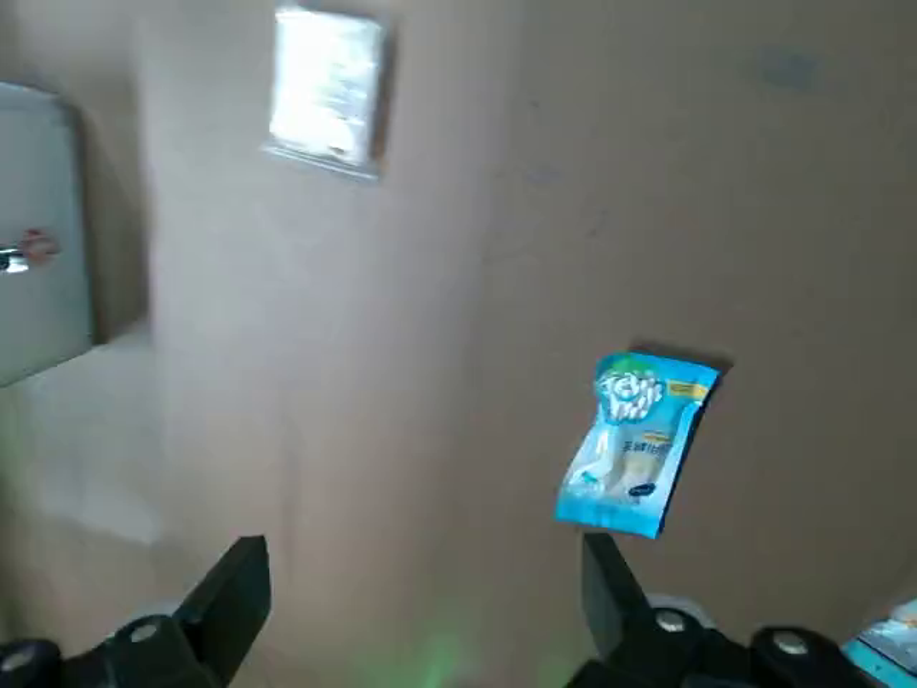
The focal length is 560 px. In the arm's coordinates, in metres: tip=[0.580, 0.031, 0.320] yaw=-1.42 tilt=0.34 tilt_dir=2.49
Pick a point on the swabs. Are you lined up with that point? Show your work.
Swabs: pixel (638, 443)
Spot straight below the gripper: (548, 282)
Error right in the image ~ 0.079 m
Error up in the image ~ -0.129 m
Image right, in the arm's axes = (cos(yaw), sin(yaw)) = (cos(-1.42), sin(-1.42)) = (0.150, -0.989)
Image up, in the arm's axes = (-sin(yaw), cos(yaw)) = (0.989, 0.150)
Move = error right * image right + error up * image up = 0.079 * (0.150, -0.989) + (-0.129) * (0.989, 0.150) = (-0.116, -0.097) m
Goal = tip + move = (0.580, 0.031) + (-0.116, -0.097) = (0.464, -0.066) m
Length of the move = sqrt((-0.116)**2 + (-0.097)**2) = 0.151 m
Lined up (within 0.02 m)? 0.151 >= 0.02, so no
